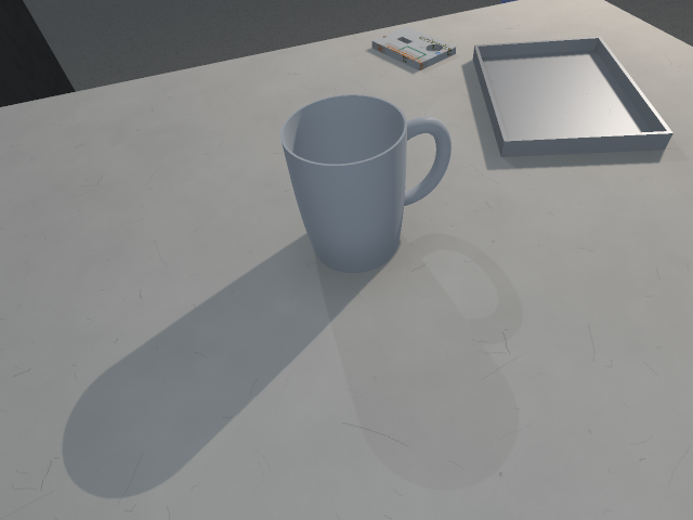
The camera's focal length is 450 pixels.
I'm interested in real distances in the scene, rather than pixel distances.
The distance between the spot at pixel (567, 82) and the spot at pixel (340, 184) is 31.3 cm.
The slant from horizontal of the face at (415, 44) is 2 degrees.
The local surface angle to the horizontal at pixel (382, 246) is 84 degrees.
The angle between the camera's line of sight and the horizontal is 48 degrees.
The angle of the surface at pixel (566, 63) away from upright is 90 degrees.
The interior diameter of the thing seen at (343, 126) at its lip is 6.8 cm.
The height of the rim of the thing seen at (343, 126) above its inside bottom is 8.6 cm.
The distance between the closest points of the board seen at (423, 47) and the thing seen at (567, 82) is 2.3 cm.
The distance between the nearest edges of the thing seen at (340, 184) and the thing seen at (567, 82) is 8.1 cm.
